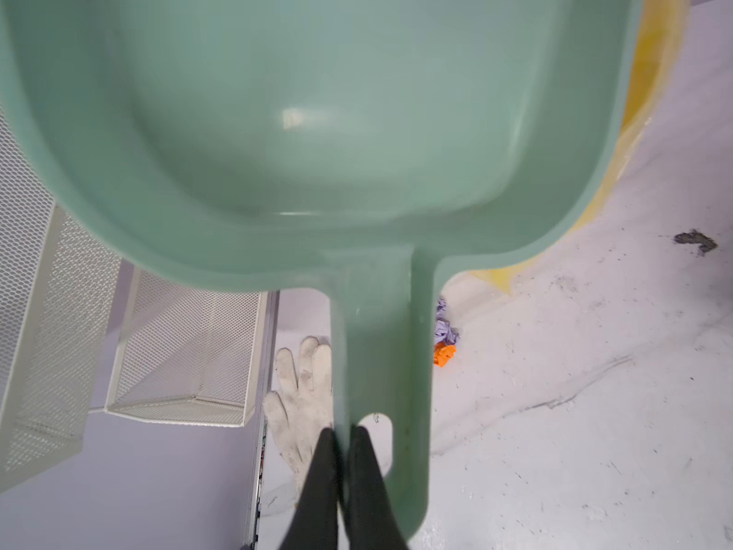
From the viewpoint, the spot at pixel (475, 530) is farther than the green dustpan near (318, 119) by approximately 27.1 centimeters.
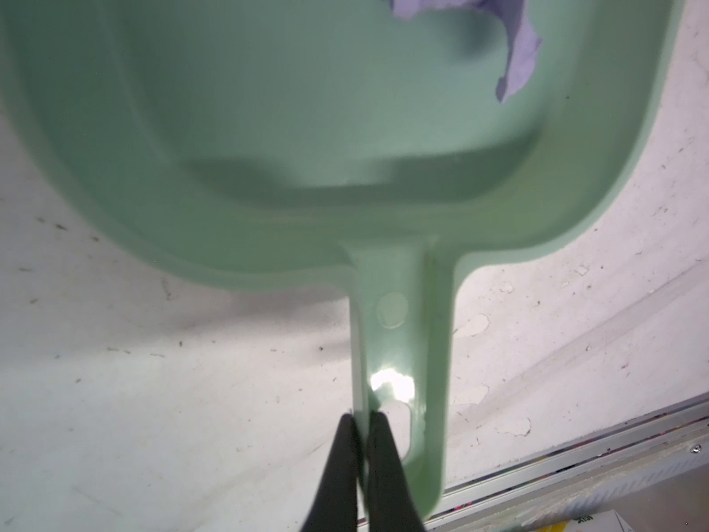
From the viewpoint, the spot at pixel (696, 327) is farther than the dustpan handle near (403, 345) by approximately 9.6 centimeters.
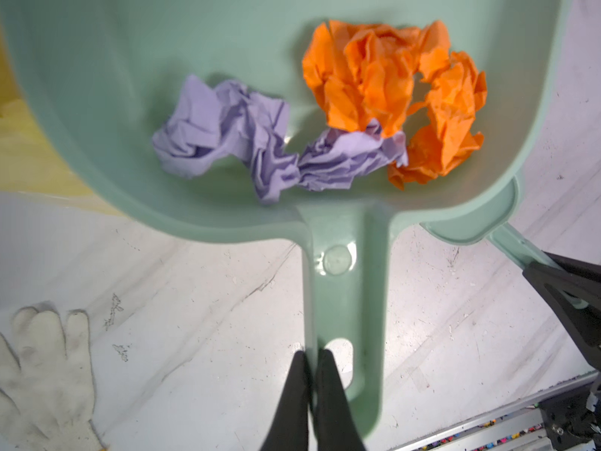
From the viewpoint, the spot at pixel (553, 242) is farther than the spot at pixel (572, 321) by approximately 21.4 centimeters.
